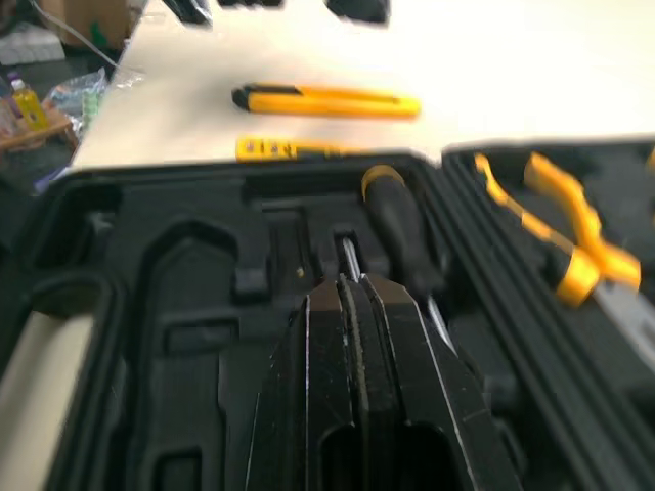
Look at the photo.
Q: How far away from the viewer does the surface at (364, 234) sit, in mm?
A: 187 mm
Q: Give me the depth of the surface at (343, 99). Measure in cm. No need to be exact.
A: 31 cm
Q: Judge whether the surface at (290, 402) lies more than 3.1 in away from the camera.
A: no
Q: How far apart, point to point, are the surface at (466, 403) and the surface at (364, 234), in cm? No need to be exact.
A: 13 cm
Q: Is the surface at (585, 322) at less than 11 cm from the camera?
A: no
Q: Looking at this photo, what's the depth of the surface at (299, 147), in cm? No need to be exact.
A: 25 cm
